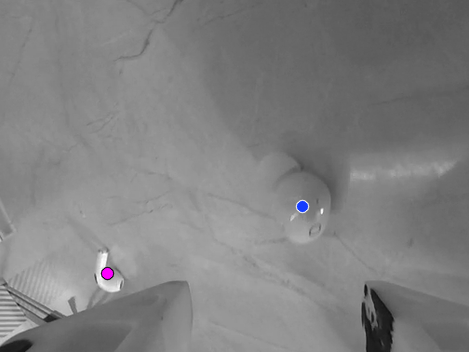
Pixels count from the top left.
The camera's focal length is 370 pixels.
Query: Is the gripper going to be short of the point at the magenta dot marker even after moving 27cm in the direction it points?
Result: no
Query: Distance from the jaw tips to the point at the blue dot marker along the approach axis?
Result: 1.9cm
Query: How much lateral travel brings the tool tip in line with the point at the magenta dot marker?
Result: left 11.4cm
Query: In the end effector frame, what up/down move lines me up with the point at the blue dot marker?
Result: up 1.6cm
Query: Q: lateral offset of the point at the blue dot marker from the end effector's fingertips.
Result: right 0.8cm
